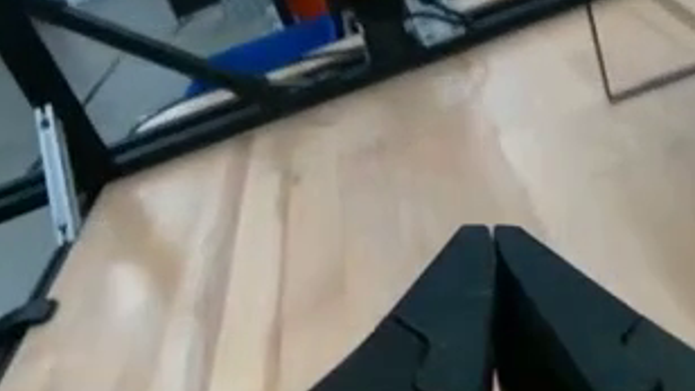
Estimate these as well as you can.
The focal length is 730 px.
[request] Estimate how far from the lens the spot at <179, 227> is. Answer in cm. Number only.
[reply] 69.8
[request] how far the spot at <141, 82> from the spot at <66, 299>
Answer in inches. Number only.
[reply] 135.0
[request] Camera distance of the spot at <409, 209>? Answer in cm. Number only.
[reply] 56.9
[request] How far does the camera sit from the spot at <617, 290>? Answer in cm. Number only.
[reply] 41.1
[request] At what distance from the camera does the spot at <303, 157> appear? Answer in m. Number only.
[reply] 0.722
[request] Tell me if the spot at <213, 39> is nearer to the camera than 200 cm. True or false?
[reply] False.
